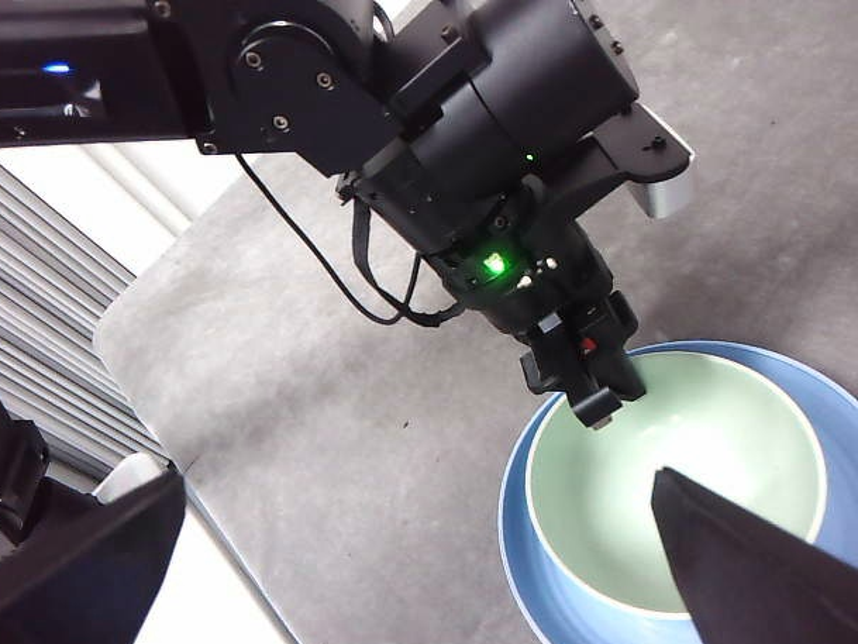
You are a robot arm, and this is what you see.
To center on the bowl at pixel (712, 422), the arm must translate right.
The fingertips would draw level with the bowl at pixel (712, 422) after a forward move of 8.4 in.
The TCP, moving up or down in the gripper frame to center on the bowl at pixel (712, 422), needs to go 4.0 in down.
